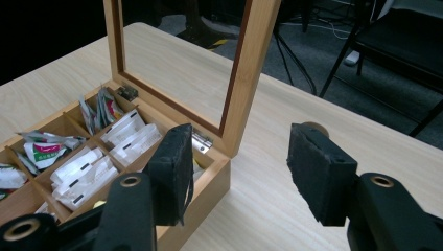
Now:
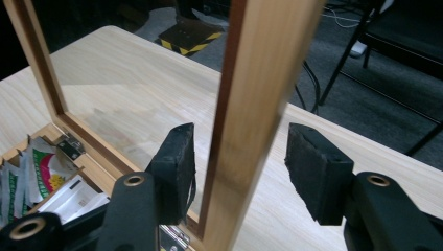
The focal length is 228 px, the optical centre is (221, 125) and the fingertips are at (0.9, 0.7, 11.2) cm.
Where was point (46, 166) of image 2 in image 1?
[110, 106]
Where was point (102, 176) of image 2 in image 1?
[153, 111]
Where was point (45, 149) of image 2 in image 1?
[108, 96]
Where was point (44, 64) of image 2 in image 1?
[118, 34]
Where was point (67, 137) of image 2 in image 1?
[124, 88]
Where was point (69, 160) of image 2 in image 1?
[127, 102]
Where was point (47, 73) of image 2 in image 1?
[119, 41]
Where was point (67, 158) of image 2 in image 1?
[125, 101]
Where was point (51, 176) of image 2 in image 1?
[114, 112]
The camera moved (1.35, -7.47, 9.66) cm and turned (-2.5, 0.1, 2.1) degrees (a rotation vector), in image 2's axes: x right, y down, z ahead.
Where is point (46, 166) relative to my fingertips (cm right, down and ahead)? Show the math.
Same point in image 1: (110, 106)
Lens distortion: small
With the camera's turn undone = (110, 106) rotated by (2.5, -0.1, -2.1) degrees = (108, 100)
Shift in y = 100 - 166 = -66 px
Pixels from centre = 100 - 125 = -25 px
Depth = (focal length * move down - pixels from centre * move ahead) / shift = (228 * (-7.47) - (-25) * 9.66) / (-66) = (-1703.16 - (-241.5)) / (-66) = -1461.66 / (-66) = 22.1 cm
Right of the camera ~ -17.1 cm
Down from the camera ~ 4.1 cm
From the fingertips = (right, down, depth) - fingertips = (-17.1, 4.1, 22.1) - (0.9, 0.7, 11.2) = (-18.0, 3.4, 10.9) cm
If I closed now, would that point be between the fingertips? no
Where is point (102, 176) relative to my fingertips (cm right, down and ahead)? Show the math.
Same point in image 1: (153, 111)
Lens distortion: small
With the camera's turn undone = (153, 111) rotated by (2.5, -0.1, -2.1) degrees = (152, 103)
Shift in y = 103 - 176 = -73 px
Pixels from centre = 103 - 125 = -22 px
Depth = (focal length * move down - pixels from centre * move ahead) / shift = (228 * (-7.47) - (-22) * 9.66) / (-73) = (-1703.16 - (-212.52)) / (-73) = -1490.64 / (-73) = 20.4 cm
Right of the camera = (x - centre x) * depth / focal length = (102 - 221) * 20.4 / 228 = -10.6 cm
Down from the camera = (y - centre y) * depth / focal length = (176 - 125) * 20.4 / 228 = 4.6 cm
From the fingertips = (right, down, depth) - fingertips = (-10.6, 4.6, 20.4) - (0.9, 0.7, 11.2) = (-11.5, 3.9, 9.2) cm
If I closed now, would that point be between the fingertips? no
